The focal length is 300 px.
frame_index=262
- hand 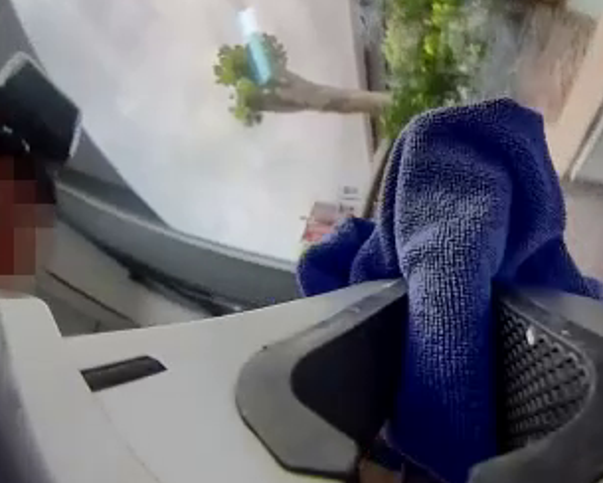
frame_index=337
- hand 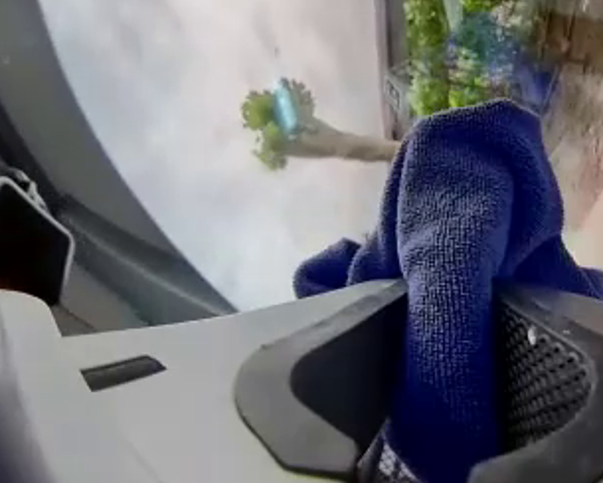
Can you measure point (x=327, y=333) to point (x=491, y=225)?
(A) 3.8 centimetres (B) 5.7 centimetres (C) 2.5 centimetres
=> B
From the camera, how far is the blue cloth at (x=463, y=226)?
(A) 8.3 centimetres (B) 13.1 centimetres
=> A
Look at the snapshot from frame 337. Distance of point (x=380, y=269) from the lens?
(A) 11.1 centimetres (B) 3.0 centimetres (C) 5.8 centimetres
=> A
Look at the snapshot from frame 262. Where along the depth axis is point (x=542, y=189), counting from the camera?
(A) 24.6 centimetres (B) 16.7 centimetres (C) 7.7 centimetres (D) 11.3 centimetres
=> C
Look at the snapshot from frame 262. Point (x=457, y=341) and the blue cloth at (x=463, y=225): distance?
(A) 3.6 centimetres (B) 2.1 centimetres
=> A
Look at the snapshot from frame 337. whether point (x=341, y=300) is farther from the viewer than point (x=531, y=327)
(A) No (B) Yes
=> B
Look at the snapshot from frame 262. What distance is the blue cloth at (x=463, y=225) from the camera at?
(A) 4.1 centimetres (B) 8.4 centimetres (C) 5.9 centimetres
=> B
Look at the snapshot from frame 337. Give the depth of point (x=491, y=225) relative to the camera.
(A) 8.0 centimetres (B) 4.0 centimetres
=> A
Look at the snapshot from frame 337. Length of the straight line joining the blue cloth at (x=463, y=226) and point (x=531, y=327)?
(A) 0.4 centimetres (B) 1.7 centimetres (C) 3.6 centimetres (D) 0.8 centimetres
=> C
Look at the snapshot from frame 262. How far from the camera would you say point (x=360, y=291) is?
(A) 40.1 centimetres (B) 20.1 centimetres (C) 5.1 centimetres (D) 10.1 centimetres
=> D
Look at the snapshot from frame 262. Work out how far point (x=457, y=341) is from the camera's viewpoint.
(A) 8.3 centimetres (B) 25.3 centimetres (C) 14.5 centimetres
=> A
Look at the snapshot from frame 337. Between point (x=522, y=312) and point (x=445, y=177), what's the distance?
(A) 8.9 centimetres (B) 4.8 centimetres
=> B
